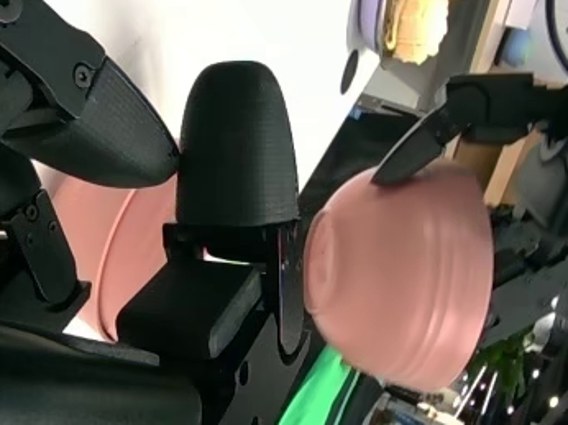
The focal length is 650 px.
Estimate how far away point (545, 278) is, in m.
0.281
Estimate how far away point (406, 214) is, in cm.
29.4
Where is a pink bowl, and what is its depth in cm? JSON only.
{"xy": [398, 256], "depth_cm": 29.2}
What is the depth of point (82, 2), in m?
0.307
